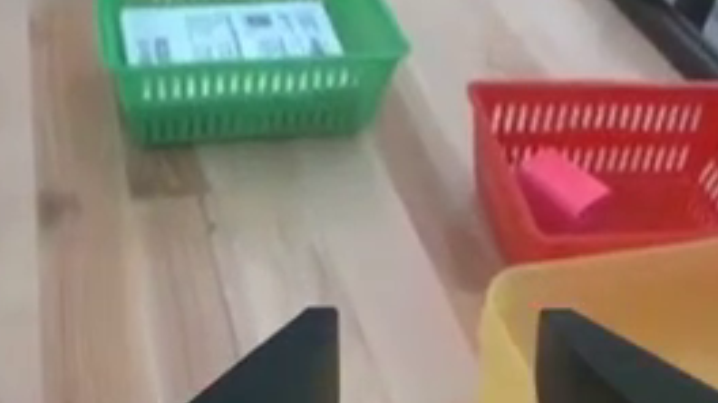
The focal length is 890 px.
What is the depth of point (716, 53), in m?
0.568
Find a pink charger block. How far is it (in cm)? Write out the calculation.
Location: (561, 191)
Endpoints: (522, 163), (591, 211)
Apparent size = √((591 - 522)² + (211 - 163)²) = 84 px
True size ≈ 4.0 cm
Depth = focal length · true size / apparent size = 890 · 4.0 / 84 = 42.4 cm
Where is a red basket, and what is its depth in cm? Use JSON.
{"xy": [708, 178], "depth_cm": 47.0}
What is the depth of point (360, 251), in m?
0.419
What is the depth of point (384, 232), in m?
0.431
